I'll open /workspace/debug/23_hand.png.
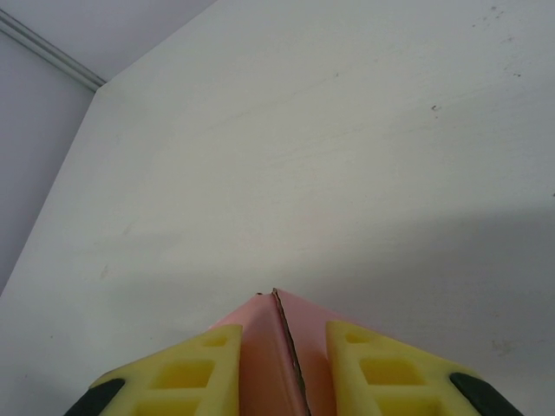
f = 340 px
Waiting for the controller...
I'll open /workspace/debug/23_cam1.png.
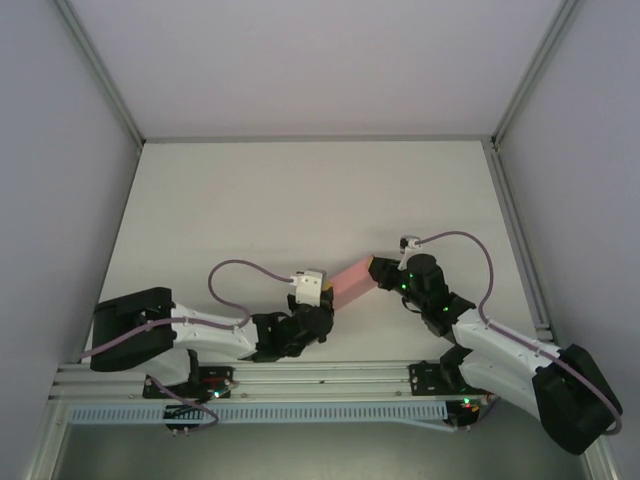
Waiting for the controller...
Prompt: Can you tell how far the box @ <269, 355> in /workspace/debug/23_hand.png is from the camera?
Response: Approximately 8.6 centimeters.

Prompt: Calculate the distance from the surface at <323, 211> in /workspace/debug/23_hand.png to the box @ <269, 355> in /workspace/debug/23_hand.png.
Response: Roughly 14.7 centimeters.

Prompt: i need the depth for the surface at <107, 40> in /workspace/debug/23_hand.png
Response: Roughly 65.3 centimeters from the viewpoint.

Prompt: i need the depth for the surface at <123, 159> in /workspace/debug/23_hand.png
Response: Around 48.1 centimeters.

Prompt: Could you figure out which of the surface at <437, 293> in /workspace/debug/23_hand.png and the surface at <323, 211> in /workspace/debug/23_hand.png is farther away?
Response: The surface at <323, 211> in /workspace/debug/23_hand.png is further away.

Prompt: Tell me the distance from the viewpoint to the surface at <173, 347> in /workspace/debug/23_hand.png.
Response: 7.8 centimeters from the camera.

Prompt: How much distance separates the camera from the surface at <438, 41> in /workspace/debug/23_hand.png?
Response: The camera is 22.3 centimeters from the surface at <438, 41> in /workspace/debug/23_hand.png.

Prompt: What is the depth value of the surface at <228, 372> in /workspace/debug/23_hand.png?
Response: Around 6.8 centimeters.

